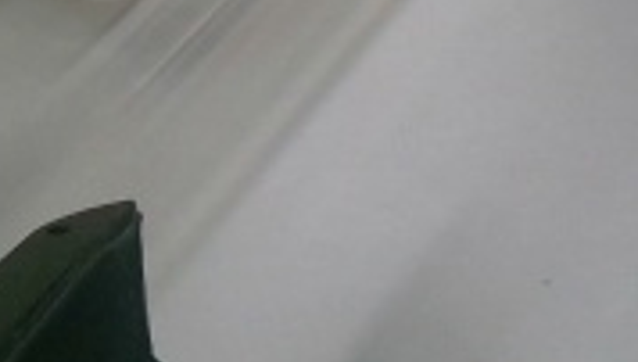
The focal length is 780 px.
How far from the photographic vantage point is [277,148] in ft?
0.60

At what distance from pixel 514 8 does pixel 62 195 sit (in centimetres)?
12.1

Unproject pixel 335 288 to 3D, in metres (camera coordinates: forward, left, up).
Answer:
(0.167, -0.004, -0.023)

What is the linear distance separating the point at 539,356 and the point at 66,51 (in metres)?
0.14

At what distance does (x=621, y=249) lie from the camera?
16.9cm

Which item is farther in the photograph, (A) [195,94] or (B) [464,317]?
(A) [195,94]

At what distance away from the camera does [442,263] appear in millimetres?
169

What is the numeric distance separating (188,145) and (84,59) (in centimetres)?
3.7

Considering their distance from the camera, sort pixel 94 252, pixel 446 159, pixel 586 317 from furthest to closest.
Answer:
pixel 446 159
pixel 586 317
pixel 94 252

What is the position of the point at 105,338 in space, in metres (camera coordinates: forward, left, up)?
(0.087, 0.024, -0.018)

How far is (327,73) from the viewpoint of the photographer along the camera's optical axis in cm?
19.4

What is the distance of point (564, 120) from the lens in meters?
0.19

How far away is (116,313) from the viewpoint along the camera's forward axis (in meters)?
0.09

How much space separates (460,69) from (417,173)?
3.2 cm

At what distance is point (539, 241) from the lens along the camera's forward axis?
0.560 feet

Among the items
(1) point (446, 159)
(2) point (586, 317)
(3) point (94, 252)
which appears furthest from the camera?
(1) point (446, 159)

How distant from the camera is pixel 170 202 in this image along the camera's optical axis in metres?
0.18

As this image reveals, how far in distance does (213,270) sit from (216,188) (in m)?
0.02

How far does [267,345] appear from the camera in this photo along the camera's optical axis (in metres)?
0.16

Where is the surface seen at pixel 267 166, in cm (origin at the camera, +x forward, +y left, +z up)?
(18.2, 1.2, 0.3)

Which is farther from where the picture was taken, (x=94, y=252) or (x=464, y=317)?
(x=464, y=317)

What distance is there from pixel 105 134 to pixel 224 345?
60 mm

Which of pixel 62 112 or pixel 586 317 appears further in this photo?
pixel 62 112
